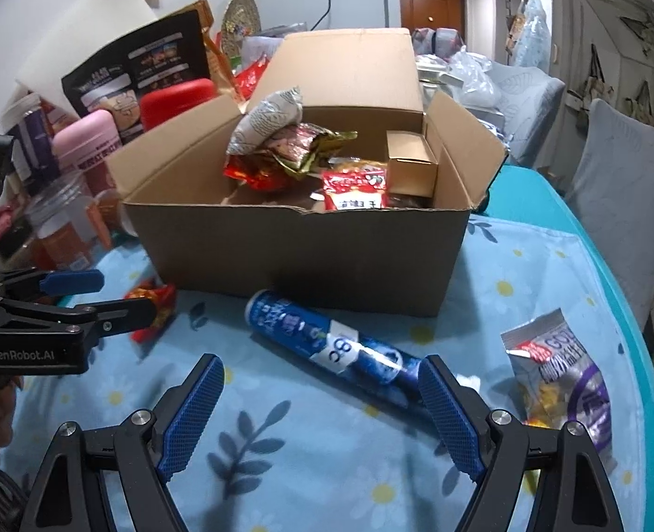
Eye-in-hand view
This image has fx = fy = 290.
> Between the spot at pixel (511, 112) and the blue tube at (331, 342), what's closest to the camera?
the blue tube at (331, 342)
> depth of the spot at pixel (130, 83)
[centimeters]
29.1cm
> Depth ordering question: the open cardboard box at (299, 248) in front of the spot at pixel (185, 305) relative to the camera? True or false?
true
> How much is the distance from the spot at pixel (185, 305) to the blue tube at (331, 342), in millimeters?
131mm
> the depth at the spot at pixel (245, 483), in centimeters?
11.7cm
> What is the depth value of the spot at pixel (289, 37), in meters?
0.403m
